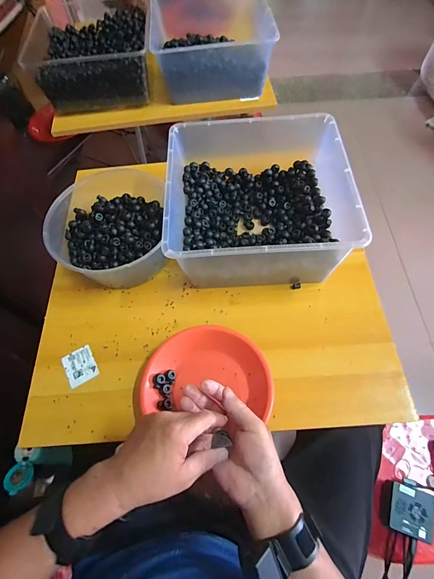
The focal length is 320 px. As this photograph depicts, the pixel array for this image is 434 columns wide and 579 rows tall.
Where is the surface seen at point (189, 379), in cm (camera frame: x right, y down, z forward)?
(-4.4, 14.5, 51.5)

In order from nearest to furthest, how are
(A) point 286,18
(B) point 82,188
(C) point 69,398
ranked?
1. (C) point 69,398
2. (B) point 82,188
3. (A) point 286,18

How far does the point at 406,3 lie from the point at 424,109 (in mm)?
893

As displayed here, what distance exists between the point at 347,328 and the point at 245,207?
12.15 inches

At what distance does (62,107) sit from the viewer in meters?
0.837

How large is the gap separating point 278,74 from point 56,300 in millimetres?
1706

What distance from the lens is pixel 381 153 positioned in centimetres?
133.7

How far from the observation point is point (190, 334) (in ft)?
1.728

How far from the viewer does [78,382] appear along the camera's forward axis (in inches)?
20.65

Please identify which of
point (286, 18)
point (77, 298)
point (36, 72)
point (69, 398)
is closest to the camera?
point (69, 398)

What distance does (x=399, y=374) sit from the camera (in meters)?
0.501

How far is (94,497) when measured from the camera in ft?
1.067

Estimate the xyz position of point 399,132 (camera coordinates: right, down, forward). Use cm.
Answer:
(78.4, -67.3, 137.2)

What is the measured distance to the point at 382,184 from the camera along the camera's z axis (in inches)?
50.41

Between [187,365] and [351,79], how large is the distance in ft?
5.651

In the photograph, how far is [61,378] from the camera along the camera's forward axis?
20.78 inches

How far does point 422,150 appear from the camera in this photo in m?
1.322

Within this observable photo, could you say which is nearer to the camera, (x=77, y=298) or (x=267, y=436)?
(x=267, y=436)

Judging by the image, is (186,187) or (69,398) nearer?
(69,398)

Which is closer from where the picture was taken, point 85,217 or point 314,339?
point 314,339

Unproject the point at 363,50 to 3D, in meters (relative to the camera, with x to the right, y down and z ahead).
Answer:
(0.782, -1.270, 1.705)

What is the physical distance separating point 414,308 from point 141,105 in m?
1.028

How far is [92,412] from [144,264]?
0.265 m
